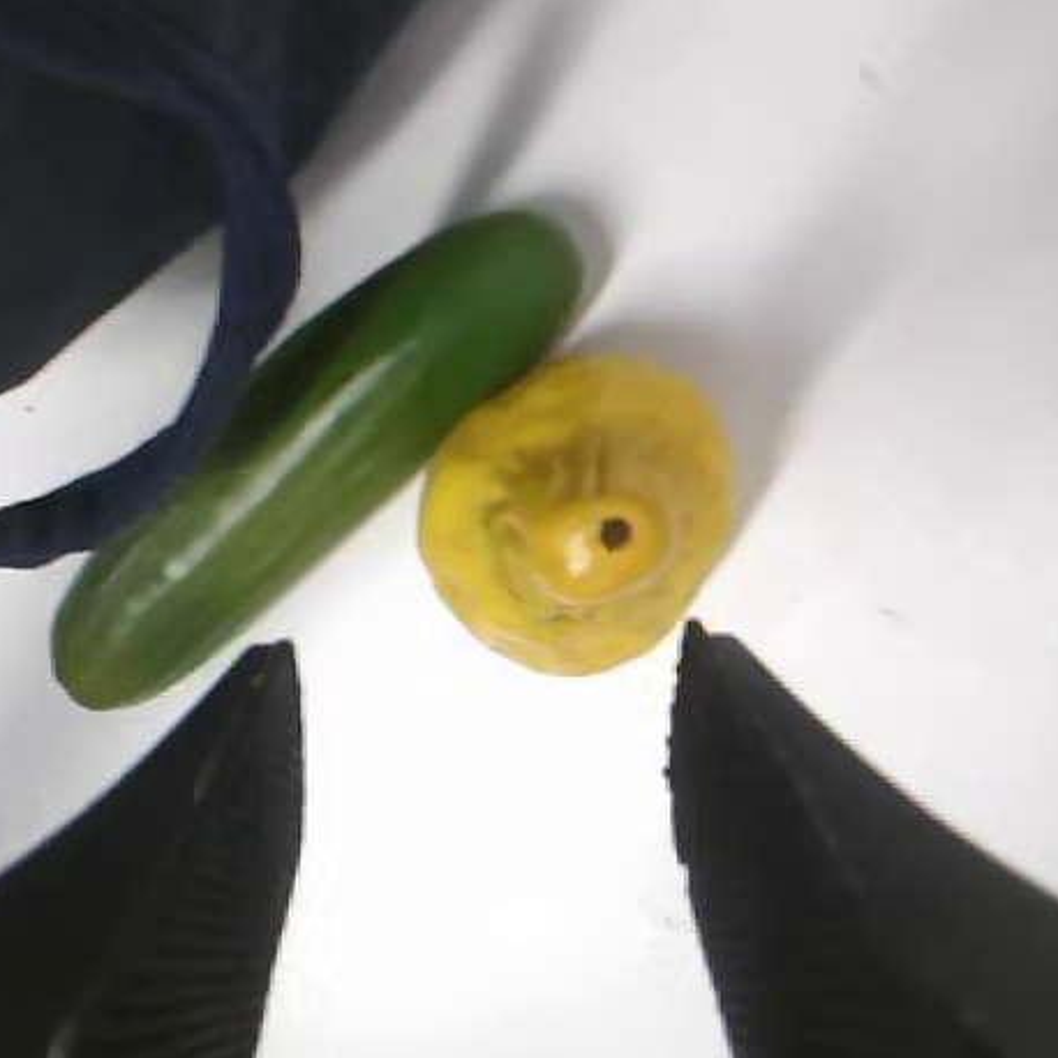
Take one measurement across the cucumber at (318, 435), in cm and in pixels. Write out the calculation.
Actual size ≈ 16.8 cm
Edges: (58, 674), (549, 224)
Size in pixels = √((549 − 58)² + (674 − 224)²) = 666 px
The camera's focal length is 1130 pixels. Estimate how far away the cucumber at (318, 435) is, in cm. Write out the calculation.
Distance = focal length × actual size / size in pixels = 1130 × 16.8 / 666 = 28.5 cm
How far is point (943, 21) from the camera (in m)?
0.254
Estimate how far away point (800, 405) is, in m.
0.271
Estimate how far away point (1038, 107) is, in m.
0.250
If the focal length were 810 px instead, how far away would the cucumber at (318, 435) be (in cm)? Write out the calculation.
Distance = focal length × actual size / size in pixels = 810 × 16.8 / 666 = 20.4 cm
